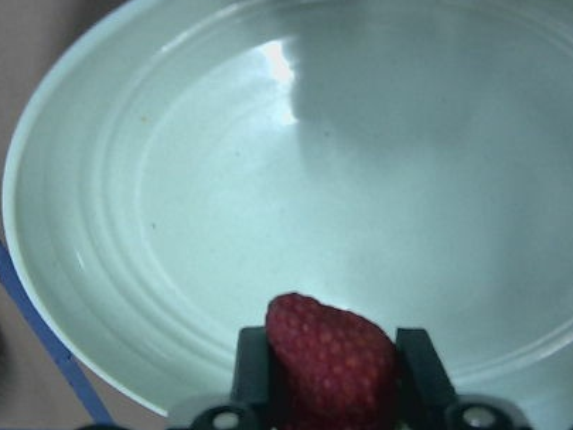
Hey, the gripper's getting a bit close to the plate at <457, 136> — which way should it scoot sideways to back off?

left

Someone wants to drag the plate at <457, 136> to the strawberry at <336, 395>. Do they drag it right or left in the picture?

left

can you tell me if the strawberry at <336, 395> is down or up from the plate at <457, 136> in the picture?

down

